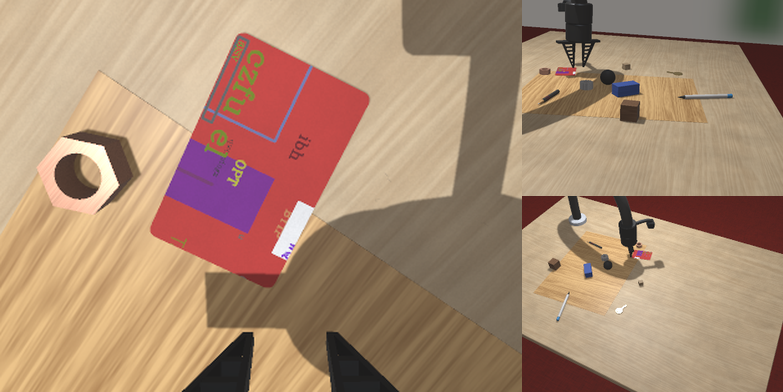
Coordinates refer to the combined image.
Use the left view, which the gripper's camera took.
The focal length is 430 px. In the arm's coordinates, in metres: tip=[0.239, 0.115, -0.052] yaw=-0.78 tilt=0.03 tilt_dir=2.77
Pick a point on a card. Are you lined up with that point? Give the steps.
Card: at (258, 160)
Going straight down, the gripper lands at: (291, 300)
Offset right in the image: about -0.012 m
Offset up in the image: about 0.058 m
Image right, in the arm's axes = (cos(yaw), sin(yaw)) = (cos(-0.78), sin(-0.78)) = (0.711, -0.703)
Image up, in the arm's axes = (-sin(yaw), cos(yaw)) = (0.703, 0.711)
Move = offset right * image right + offset up * image up = -0.012 * (0.711, -0.703) + 0.058 * (0.703, 0.711) = (0.032, 0.050) m
New position = tip + move = (0.239, 0.115) + (0.032, 0.050) = (0.271, 0.165) m
Distance to move = sqrt(0.032^2 + 0.050^2) = 0.059 m
Lined up (within 0.02 m)? 0.059 >= 0.02, so no
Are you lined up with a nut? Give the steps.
Nut: at (68, 180)
Going straight down, the gripper lands at: (291, 300)
Offset right in the image: about -0.082 m
Offset up in the image: about 0.051 m
Image right, in the arm's axes = (cos(yaw), sin(yaw)) = (cos(-0.78), sin(-0.78)) = (0.711, -0.703)
Image up, in the arm's axes = (-sin(yaw), cos(yaw)) = (0.703, 0.711)
Move = offset right * image right + offset up * image up = -0.082 * (0.711, -0.703) + 0.051 * (0.703, 0.711) = (-0.022, 0.094) m
New position = tip + move = (0.239, 0.115) + (-0.022, 0.094) = (0.217, 0.209) m
Distance to move = sqrt((-0.022)^2 + 0.094^2) = 0.097 m
Lined up (within 0.02 m)? 0.097 >= 0.02, so no
